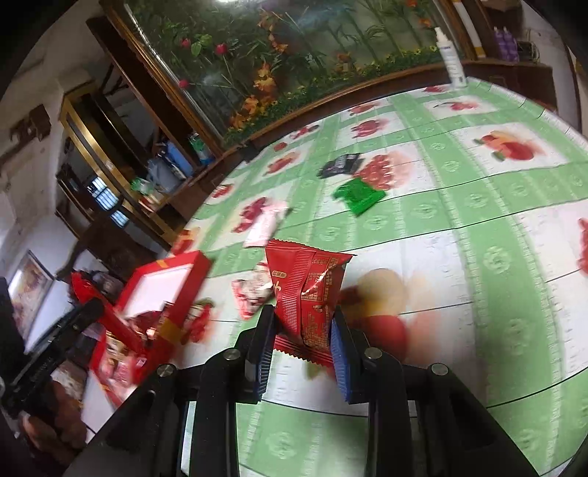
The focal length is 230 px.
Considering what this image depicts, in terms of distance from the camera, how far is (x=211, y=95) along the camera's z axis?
1.163 m

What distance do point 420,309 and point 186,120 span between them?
1.711 meters

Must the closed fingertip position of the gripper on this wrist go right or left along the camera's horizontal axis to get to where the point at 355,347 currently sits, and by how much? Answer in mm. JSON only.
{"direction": "right", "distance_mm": 20}

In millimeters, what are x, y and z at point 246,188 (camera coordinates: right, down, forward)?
(-120, -143, 485)

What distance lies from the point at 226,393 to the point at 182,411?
19mm

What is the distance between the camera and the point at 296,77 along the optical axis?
1042 mm

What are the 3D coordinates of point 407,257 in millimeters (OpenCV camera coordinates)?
(83, 4, 162)

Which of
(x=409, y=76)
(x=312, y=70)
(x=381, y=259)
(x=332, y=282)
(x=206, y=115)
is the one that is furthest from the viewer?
(x=206, y=115)

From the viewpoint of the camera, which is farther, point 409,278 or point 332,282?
point 409,278

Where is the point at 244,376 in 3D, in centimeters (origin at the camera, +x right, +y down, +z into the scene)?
(-1.9, 4.3, 6.8)

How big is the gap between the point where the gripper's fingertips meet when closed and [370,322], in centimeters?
5.1

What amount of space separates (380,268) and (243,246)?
0.198 metres

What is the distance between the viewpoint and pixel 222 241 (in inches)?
14.03

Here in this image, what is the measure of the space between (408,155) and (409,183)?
6.8cm

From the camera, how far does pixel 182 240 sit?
1.540 ft

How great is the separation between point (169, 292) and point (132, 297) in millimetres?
177

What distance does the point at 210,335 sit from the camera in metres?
0.219

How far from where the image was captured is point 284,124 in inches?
47.77

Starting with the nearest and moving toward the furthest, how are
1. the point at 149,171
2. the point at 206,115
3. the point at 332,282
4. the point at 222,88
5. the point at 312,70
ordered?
the point at 332,282 < the point at 312,70 < the point at 222,88 < the point at 206,115 < the point at 149,171

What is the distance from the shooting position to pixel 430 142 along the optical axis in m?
0.249

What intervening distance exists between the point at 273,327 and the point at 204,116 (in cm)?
168.5

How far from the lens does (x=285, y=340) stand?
11.4cm

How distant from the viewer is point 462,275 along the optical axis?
0.126 meters

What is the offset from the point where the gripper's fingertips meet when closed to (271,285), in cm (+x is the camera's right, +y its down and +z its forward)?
(-2.6, -0.8, 6.5)

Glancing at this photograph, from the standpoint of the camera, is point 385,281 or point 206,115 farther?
point 206,115

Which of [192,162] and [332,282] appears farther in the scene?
[192,162]

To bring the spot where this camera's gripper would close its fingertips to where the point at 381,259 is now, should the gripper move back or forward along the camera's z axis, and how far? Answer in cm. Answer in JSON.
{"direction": "forward", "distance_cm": 4.5}
